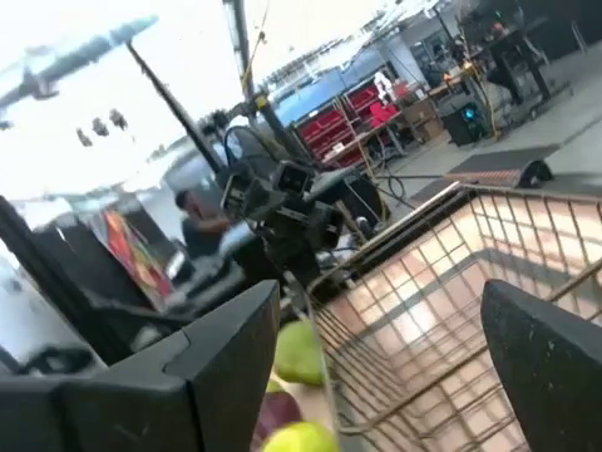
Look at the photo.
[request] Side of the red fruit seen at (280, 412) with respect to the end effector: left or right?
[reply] Left.
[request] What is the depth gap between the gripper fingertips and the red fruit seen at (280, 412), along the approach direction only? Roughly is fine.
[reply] 23cm.
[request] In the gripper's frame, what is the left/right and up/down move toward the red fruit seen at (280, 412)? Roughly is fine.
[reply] Left: 8cm, down: 27cm.
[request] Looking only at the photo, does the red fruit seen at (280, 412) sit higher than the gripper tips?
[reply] No.
